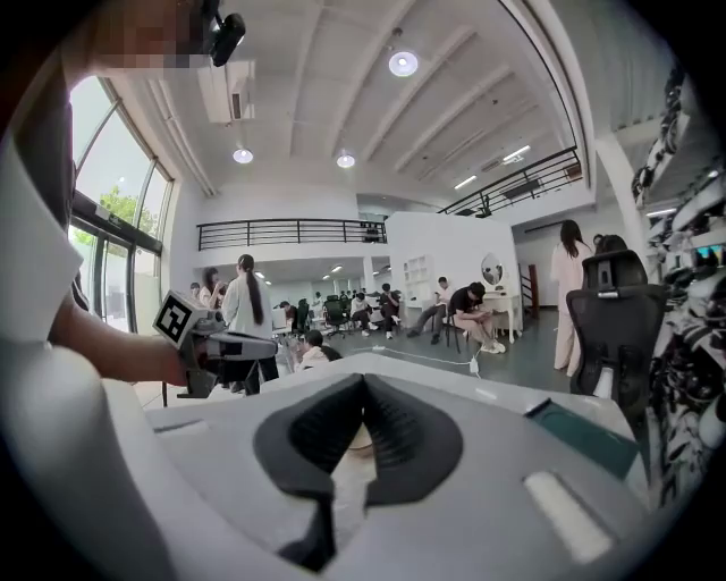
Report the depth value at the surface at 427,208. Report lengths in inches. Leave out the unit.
300.7
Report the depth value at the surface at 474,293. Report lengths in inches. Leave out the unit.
88.3
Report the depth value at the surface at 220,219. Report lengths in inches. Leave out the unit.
163.0
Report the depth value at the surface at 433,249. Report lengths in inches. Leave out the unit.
165.2
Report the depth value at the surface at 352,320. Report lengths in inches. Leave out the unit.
190.6
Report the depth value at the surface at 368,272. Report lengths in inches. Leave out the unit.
232.5
